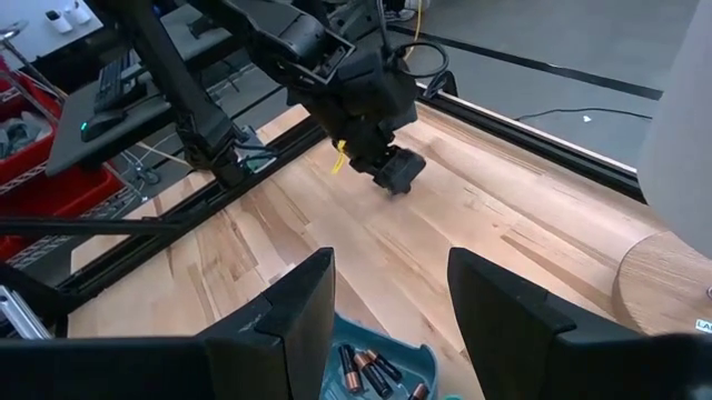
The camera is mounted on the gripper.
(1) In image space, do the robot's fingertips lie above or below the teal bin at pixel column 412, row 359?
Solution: Above.
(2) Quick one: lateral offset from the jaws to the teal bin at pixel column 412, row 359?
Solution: 3.8 cm right.
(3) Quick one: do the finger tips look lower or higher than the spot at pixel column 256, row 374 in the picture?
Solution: Higher.
